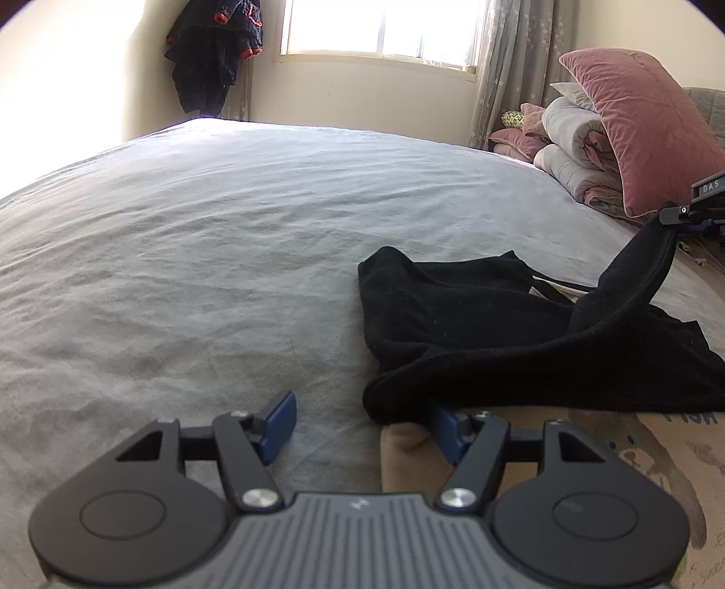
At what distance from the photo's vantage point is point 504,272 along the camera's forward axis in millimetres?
264

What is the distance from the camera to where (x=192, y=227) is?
298 millimetres

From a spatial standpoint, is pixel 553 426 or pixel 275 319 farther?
pixel 275 319

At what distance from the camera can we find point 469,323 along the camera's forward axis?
20.0 centimetres

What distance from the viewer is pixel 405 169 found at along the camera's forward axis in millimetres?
614

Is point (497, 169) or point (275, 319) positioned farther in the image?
point (497, 169)

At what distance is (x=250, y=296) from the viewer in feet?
0.711

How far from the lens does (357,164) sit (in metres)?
0.607

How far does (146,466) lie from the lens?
0.062m

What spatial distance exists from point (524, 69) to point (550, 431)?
244.9 centimetres

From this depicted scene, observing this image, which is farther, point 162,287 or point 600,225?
point 600,225

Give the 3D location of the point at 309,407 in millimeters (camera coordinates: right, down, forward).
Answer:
(-23, 40, 151)

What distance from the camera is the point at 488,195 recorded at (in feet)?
1.784

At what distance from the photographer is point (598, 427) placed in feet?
0.481

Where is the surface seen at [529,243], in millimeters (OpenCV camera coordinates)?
(208, -94, 373)

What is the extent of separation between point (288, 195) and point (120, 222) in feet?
0.685

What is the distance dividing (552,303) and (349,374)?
6.29 inches

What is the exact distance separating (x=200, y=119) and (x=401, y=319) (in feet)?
4.951

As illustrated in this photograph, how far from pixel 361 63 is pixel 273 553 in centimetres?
248.2

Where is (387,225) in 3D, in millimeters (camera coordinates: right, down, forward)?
(29, -98, 345)

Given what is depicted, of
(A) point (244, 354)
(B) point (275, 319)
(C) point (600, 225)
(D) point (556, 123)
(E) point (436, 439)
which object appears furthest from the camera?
(D) point (556, 123)

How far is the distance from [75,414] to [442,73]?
2.469 meters

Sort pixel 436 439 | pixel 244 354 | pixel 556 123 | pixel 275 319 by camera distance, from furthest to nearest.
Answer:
pixel 556 123, pixel 275 319, pixel 244 354, pixel 436 439
